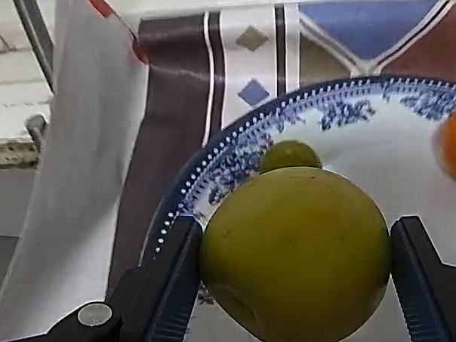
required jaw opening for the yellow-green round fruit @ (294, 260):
0.047 m
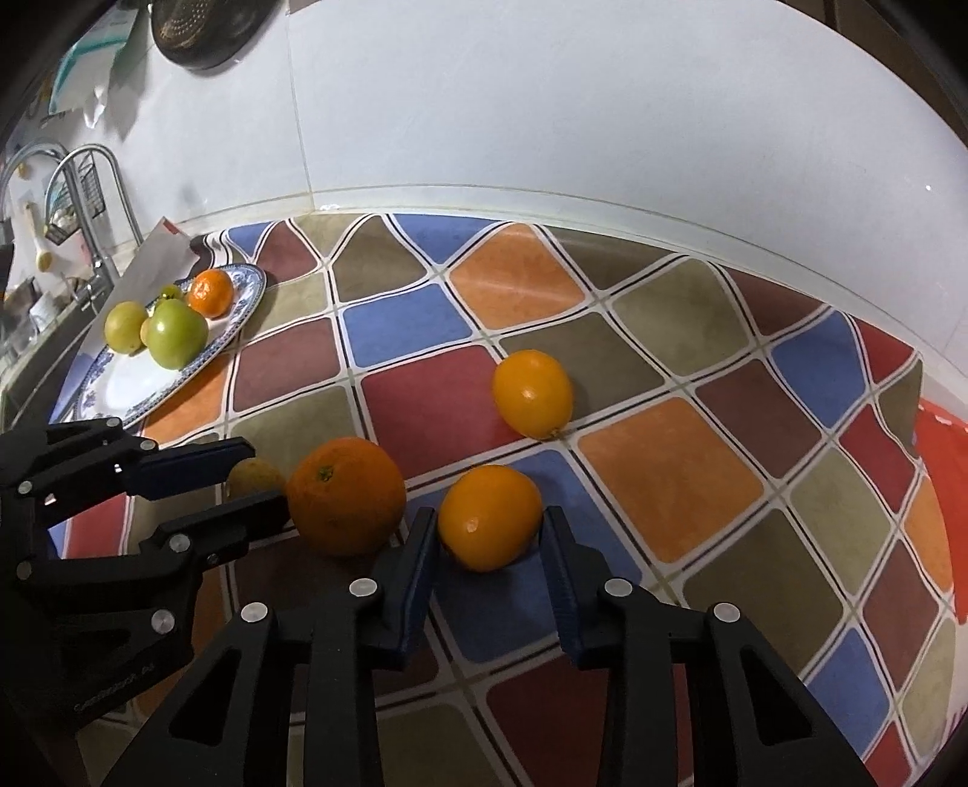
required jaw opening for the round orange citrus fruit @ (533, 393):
0.031 m
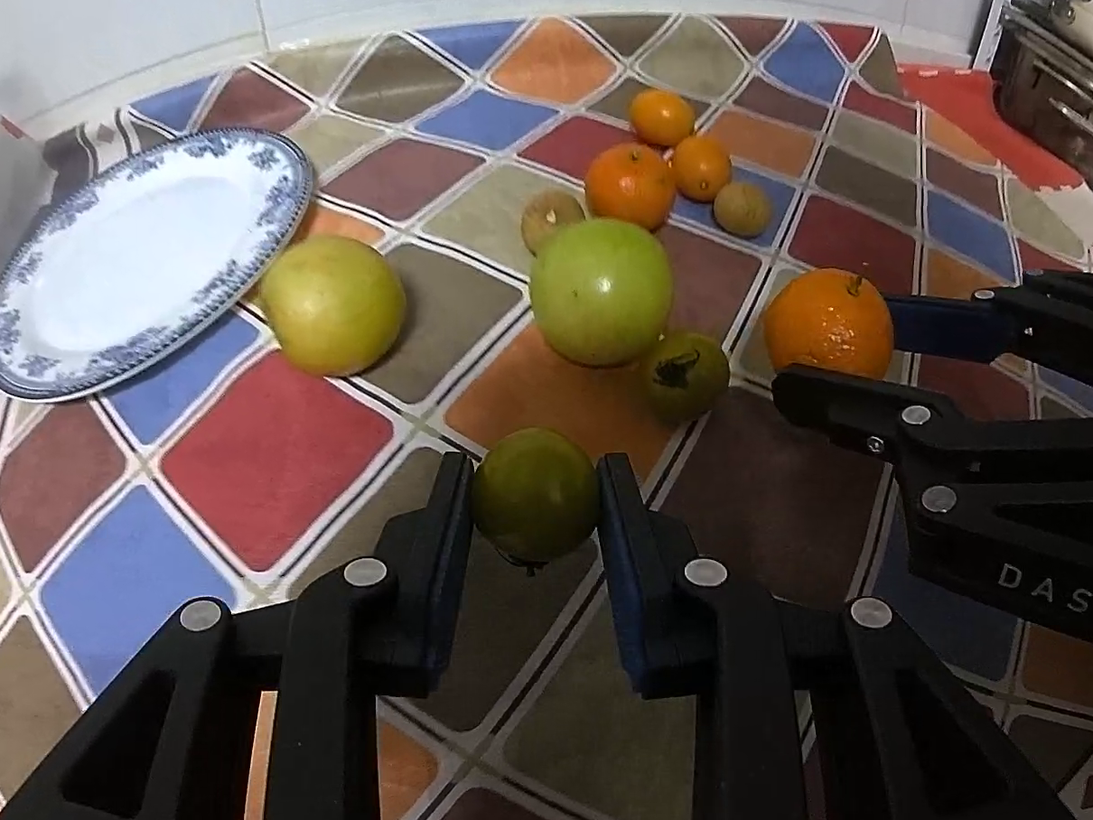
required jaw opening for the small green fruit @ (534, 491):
0.026 m
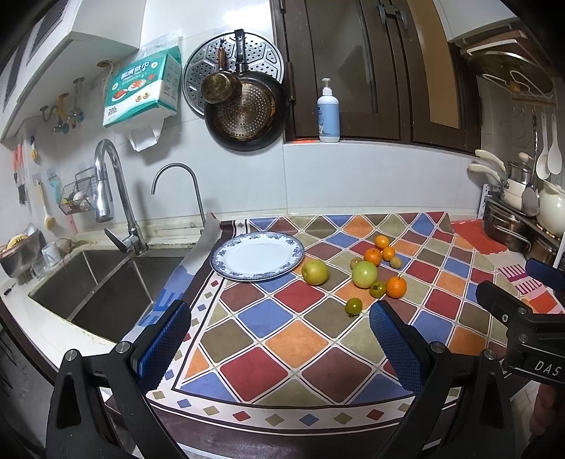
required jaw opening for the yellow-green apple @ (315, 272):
0.051 m
